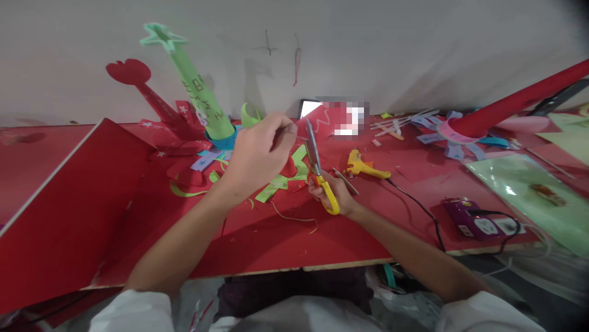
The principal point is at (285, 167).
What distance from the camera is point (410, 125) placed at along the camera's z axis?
0.524m

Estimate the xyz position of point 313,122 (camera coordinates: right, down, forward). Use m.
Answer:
(0.036, -0.078, 0.189)

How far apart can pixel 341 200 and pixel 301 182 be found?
130 mm

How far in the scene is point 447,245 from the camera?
12.85 inches

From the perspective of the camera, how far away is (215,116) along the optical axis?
329mm

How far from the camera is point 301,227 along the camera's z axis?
1.055 feet

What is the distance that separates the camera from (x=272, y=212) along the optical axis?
0.340 meters

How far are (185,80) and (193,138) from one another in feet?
0.830

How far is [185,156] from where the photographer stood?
0.430 meters

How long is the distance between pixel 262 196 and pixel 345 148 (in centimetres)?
31.8

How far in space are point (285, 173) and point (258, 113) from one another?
304mm

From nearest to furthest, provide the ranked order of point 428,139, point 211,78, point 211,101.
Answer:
point 211,101 → point 211,78 → point 428,139

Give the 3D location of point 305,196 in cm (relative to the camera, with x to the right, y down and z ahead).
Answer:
(4.8, 9.4, 36.0)

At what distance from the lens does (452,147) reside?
45.1 centimetres

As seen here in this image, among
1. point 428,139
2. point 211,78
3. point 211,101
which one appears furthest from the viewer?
point 428,139

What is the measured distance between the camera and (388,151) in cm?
46.6

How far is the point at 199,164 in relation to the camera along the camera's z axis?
41.3 cm

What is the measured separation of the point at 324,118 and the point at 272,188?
0.253m

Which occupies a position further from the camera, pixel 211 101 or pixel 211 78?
pixel 211 78

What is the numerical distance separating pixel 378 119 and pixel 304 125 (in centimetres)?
52.8

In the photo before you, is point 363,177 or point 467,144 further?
point 467,144

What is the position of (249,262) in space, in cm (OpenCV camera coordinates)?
(-7.2, 24.6, 28.5)

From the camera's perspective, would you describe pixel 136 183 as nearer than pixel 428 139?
Yes
